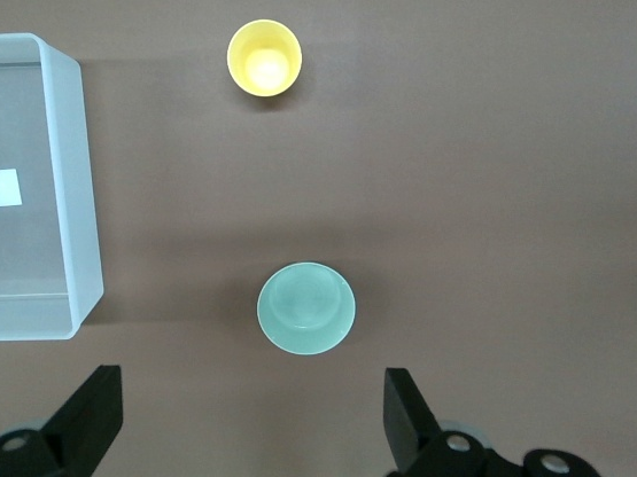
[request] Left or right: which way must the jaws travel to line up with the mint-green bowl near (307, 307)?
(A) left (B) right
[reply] B
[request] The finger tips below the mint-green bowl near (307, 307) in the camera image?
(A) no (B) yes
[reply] B
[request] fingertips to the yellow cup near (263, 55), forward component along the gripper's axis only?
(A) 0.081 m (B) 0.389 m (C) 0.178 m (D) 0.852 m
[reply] B
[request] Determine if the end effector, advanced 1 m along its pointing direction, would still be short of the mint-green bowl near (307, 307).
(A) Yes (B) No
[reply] B
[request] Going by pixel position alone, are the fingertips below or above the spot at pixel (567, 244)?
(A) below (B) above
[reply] A
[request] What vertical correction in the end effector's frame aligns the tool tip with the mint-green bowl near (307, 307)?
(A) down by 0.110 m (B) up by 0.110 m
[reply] A
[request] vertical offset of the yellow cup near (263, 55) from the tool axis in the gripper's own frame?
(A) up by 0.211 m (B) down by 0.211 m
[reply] A
